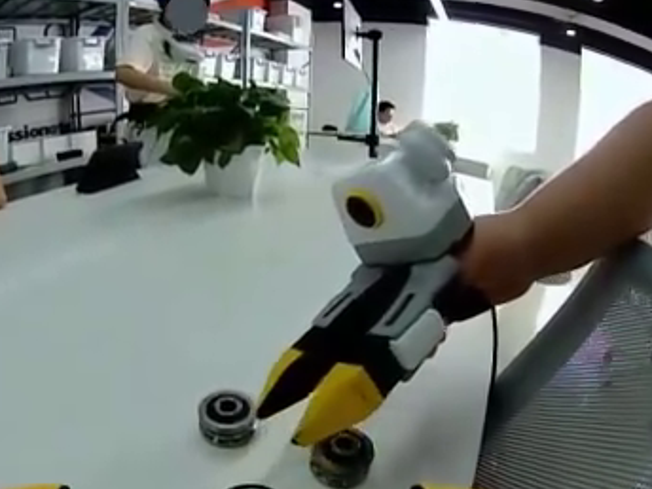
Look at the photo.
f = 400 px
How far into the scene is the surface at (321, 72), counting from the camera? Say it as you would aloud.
five hundred forty-one centimetres

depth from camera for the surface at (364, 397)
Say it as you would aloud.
twenty centimetres

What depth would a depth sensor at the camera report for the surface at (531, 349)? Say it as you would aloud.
thirty-three centimetres

